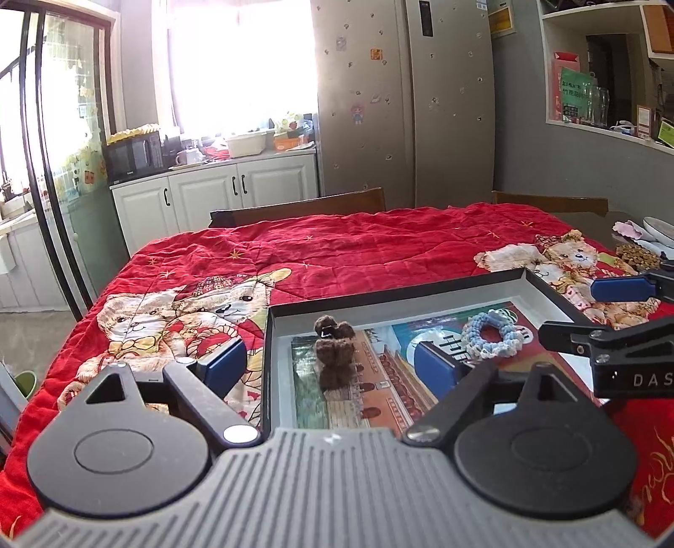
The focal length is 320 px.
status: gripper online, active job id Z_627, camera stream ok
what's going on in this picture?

a robot gripper is over a table with a red teddy bear patterned cover, where a tray holds a small brown fuzzy item and a beaded ring, with a kitchen area behind.

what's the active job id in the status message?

the active job id is Z_627.

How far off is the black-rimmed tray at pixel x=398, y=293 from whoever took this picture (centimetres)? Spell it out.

thirty-three centimetres

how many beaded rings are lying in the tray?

just one

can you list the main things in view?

gripper, tray, beaded ring, small brown fuzzy thing, red tablecloth, chairs, fridge, cabinets, window

